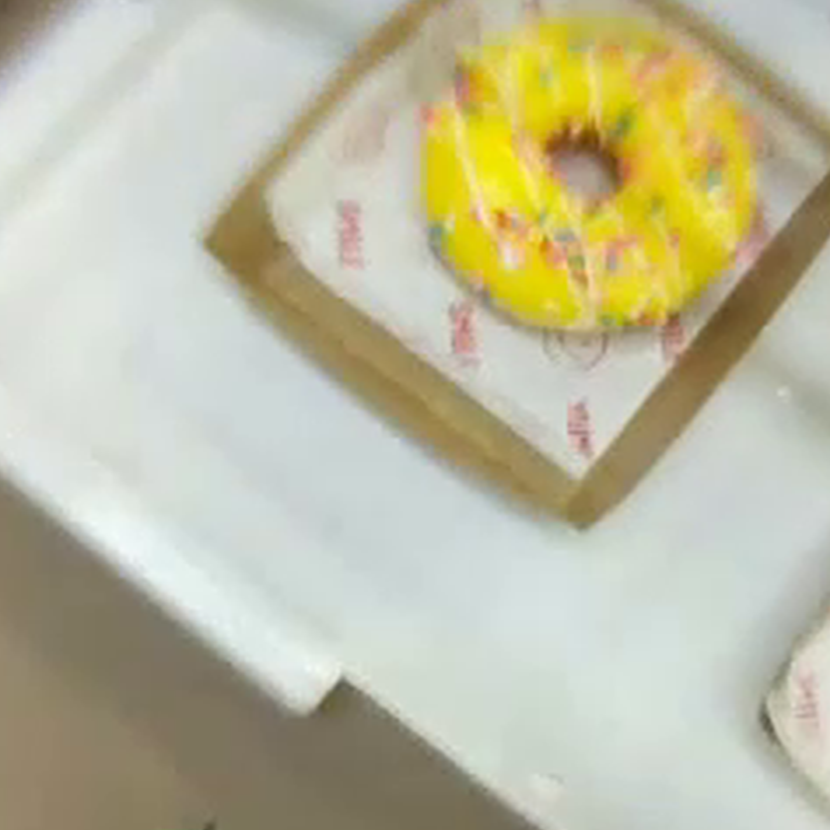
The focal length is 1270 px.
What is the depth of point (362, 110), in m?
0.34
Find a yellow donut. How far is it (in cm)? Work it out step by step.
Pixel: (562, 257)
Endpoints: (422, 175), (754, 175)
Span in pixels = 754 - 422 = 332 px
True span ≈ 9.1 cm
Distance = focal length × true span / span in pixels = 1270 × 9.1 / 332 = 34.8 cm
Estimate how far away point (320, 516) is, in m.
0.34
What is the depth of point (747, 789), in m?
0.34
